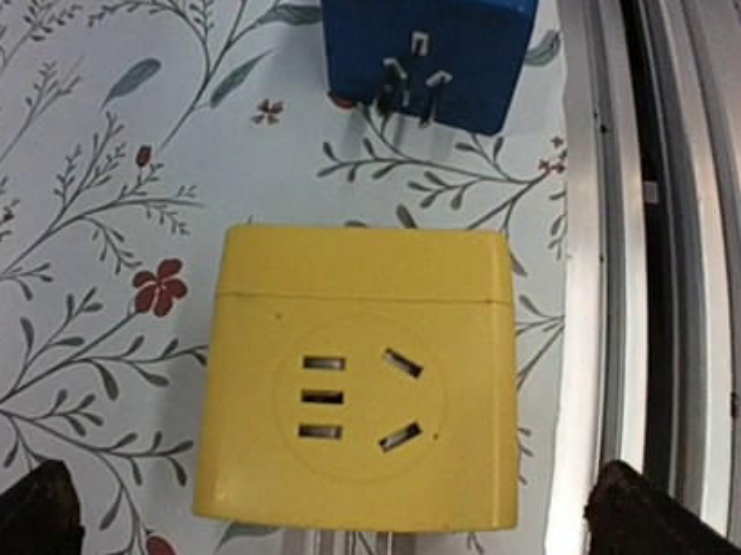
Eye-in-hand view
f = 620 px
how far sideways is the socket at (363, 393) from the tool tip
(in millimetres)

For the socket at (363, 393): 5 mm to the right.

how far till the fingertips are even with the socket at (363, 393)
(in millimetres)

Looks like 18 mm.

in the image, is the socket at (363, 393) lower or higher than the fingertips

The socket at (363, 393) is higher in the image.

